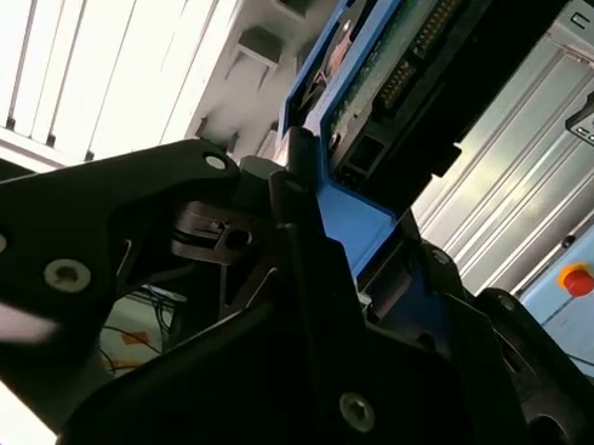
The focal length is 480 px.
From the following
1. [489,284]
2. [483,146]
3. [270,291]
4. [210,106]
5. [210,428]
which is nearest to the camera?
[210,428]

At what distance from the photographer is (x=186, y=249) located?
10.6 centimetres

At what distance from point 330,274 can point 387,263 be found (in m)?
0.050

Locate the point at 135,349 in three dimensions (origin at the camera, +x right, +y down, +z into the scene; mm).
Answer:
(-549, 432, 1641)

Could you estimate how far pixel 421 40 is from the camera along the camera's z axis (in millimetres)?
116

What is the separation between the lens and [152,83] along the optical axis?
1.495ft

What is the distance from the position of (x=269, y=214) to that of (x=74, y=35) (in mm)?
411

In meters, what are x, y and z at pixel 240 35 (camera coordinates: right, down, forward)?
(-0.050, -0.166, 0.423)

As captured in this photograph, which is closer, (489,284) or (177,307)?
(489,284)

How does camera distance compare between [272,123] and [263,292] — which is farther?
[272,123]

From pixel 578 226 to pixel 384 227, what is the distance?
0.500 meters

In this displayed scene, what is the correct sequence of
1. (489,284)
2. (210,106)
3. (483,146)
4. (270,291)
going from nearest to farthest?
1. (270,291)
2. (210,106)
3. (483,146)
4. (489,284)

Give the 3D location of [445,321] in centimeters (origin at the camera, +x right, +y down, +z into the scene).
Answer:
(3.1, 2.1, 9.9)

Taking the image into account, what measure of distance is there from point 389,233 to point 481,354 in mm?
49

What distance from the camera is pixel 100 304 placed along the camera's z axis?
0.069 meters

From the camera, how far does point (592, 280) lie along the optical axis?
0.506 metres

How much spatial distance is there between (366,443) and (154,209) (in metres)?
0.057

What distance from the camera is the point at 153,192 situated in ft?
0.304

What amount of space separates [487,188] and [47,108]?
46.0 cm

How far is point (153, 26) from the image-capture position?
1.400ft

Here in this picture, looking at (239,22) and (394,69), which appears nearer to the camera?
(394,69)

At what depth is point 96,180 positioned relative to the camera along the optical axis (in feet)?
0.292

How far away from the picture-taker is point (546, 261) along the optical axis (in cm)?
56.4
